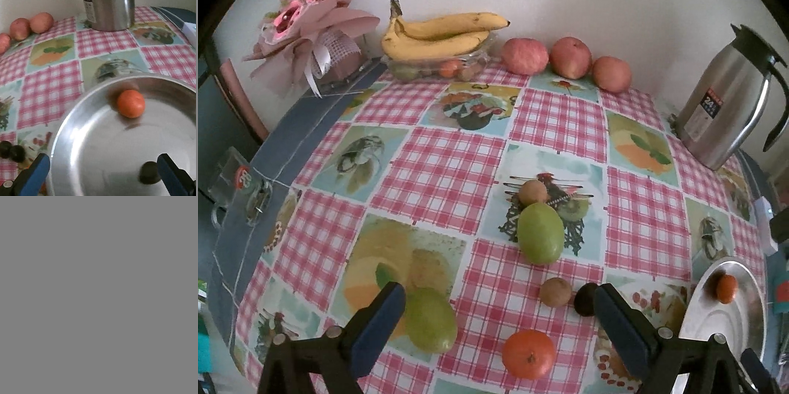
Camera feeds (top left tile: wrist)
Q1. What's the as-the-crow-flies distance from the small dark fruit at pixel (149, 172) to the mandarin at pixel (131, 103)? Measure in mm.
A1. Approximately 84 millimetres

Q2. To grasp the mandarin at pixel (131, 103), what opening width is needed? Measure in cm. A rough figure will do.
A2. Approximately 4 centimetres

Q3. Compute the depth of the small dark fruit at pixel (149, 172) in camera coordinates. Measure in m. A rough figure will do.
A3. Approximately 0.14 metres

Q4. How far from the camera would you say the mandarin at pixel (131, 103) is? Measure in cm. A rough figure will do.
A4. Approximately 17 centimetres

